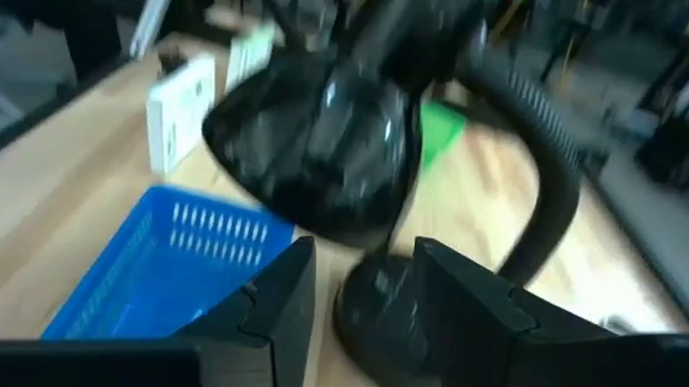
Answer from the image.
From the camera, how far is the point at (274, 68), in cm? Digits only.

20.3

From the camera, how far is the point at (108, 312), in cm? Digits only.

25.6

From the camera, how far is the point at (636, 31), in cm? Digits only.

399.3

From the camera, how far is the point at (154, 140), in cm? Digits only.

37.3

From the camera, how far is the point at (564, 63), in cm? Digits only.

422.1

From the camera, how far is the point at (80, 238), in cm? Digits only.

31.4

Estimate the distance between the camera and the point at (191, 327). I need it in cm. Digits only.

6.1

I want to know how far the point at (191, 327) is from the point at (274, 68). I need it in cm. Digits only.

16.6

